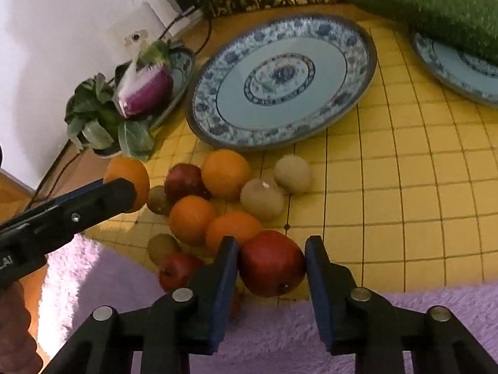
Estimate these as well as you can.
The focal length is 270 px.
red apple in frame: yes
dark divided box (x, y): not in the image
